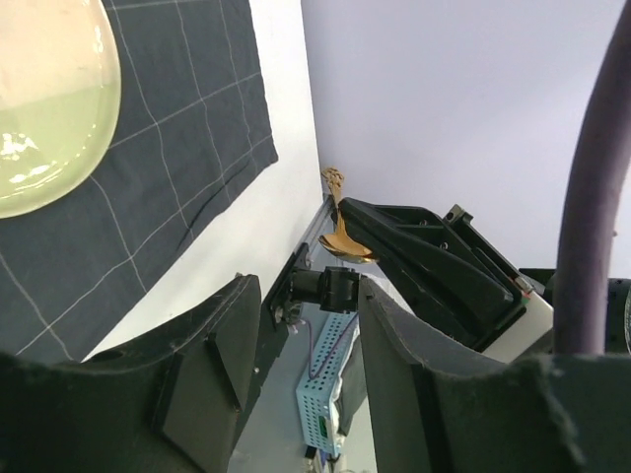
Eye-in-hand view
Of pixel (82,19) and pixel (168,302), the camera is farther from pixel (168,302).
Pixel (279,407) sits 750 mm from the camera.
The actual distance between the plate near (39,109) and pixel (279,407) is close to 653 mm.
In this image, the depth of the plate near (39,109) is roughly 259 mm.
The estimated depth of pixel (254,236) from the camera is 593 mm.
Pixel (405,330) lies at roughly 89 mm from the camera.
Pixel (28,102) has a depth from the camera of 252 mm.
